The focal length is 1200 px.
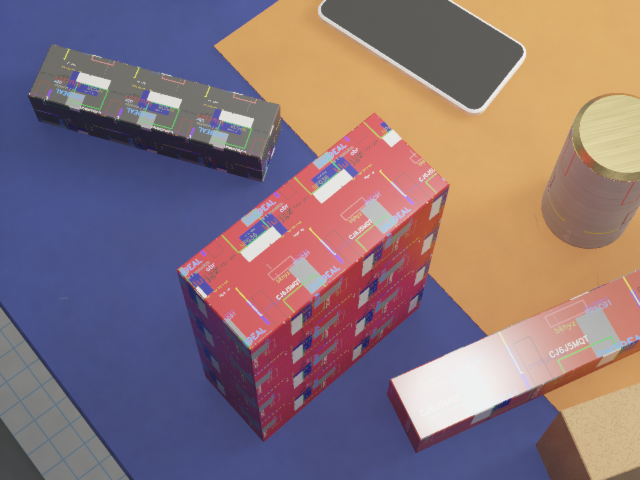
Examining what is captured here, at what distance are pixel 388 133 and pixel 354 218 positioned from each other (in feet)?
0.189

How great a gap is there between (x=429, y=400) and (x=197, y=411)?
16.4cm

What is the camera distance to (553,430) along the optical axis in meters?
0.776

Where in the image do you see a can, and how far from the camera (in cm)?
[596,174], 78.4 cm

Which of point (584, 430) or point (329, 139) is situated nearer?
point (584, 430)

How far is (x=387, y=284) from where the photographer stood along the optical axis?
75.1cm

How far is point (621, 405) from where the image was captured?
748 mm

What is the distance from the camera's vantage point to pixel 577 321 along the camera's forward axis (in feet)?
2.709

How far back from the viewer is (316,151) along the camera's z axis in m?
0.919

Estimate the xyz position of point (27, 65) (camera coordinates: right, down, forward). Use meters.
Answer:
(-0.231, -0.138, 0.948)

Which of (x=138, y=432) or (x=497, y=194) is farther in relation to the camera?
(x=497, y=194)

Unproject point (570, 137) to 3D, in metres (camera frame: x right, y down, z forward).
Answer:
(0.167, -0.068, 0.798)

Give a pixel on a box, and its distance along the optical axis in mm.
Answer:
(156, 112), 886 mm

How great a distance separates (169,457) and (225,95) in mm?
268

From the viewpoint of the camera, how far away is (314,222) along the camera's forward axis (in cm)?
67.2

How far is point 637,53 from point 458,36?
0.472 feet

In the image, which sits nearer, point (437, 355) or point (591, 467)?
point (591, 467)

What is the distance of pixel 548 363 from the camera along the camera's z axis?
0.814m

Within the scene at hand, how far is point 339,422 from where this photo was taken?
837mm
